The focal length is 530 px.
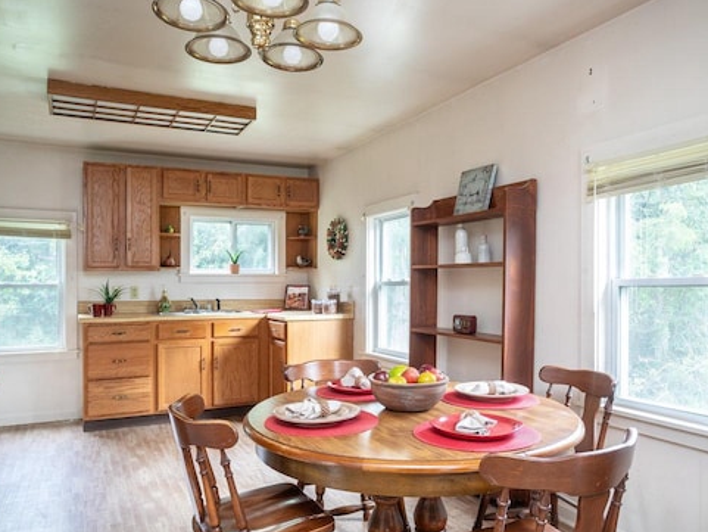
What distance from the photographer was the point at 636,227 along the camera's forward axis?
2.59m

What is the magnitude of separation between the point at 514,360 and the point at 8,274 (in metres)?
4.53

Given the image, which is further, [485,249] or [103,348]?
[103,348]

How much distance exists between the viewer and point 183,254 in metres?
5.50

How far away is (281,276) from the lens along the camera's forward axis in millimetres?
5955

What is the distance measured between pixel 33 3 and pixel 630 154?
2.85 metres

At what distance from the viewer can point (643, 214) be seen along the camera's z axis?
256cm

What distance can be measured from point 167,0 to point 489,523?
2681 mm

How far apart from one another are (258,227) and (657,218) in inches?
165

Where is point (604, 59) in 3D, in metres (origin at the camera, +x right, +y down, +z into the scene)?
(1.24, -1.01, 2.65)

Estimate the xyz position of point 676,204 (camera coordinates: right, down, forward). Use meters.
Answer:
(1.46, -0.28, 2.41)

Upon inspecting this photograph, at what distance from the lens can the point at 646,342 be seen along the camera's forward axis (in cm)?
252

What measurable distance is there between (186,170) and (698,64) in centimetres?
433

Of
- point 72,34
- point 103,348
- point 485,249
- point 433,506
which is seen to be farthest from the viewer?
point 103,348

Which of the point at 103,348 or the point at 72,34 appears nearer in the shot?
the point at 72,34

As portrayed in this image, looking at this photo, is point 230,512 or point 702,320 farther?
point 702,320

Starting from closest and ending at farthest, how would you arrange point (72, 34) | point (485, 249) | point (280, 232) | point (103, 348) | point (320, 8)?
point (320, 8)
point (72, 34)
point (485, 249)
point (103, 348)
point (280, 232)

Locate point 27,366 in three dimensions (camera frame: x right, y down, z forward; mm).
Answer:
(-3008, 925, 4877)

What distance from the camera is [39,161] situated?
4976mm

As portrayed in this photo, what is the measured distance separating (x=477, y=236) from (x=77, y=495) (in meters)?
2.97

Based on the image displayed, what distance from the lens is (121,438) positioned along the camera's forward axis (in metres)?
4.40

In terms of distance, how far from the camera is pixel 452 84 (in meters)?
3.48

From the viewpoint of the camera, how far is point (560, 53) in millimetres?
2901
